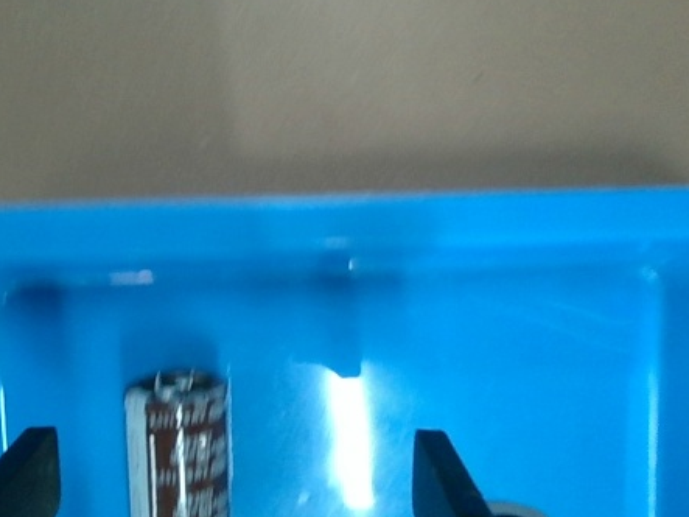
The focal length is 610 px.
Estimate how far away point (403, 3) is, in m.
0.189
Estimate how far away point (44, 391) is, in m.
0.189
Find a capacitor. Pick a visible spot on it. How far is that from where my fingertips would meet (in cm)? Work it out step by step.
Where the fingertips would meet: pixel (236, 463), depth ≈ 16.4 cm
Capacitor: pixel (173, 408), depth ≈ 16.4 cm
Ahead = object depth - fingertip depth = 16.4 - 16.4 = 0.0 cm
Right of the fingertips ≈ -1.7 cm
Down from the fingertips ≈ -1.5 cm
Straight-line distance = sqrt(ahead^2 + right^2 + down^2) = sqrt(0.0^2 + (-1.7)^2 + (-1.5)^2) = 2.3 cm
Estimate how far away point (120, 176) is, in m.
0.187
